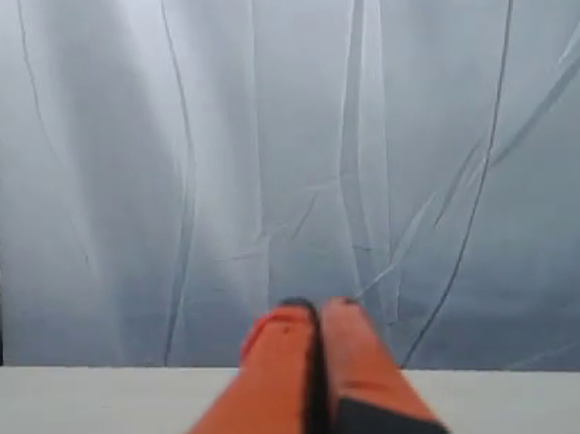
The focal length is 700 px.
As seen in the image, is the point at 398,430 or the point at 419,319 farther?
the point at 419,319

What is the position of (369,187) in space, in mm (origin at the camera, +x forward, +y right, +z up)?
(816, 93, 35)

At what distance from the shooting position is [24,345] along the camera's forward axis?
0.84m

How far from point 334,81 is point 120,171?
266 mm

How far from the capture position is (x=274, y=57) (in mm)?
786

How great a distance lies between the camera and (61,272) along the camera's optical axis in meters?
0.83

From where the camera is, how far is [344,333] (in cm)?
10.2

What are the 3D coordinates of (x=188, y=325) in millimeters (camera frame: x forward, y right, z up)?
(851, -119, -127)

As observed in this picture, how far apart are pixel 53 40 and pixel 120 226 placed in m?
0.22

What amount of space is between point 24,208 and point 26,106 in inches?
4.59

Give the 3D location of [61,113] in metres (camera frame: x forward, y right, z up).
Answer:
(0.794, -0.256, 0.117)

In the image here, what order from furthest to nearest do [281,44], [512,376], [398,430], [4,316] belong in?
1. [4,316]
2. [281,44]
3. [512,376]
4. [398,430]

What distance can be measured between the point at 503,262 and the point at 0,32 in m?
0.63

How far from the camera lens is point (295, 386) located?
8.8cm

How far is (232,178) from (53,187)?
0.20 meters

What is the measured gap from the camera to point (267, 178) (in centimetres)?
81.5

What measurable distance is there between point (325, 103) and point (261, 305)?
25.2 centimetres

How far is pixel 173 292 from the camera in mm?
842

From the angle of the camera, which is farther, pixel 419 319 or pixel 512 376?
pixel 419 319

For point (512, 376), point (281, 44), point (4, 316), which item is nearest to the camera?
point (512, 376)

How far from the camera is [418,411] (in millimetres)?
84

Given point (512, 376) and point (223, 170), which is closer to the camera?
point (512, 376)

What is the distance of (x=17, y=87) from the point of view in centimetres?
78.9
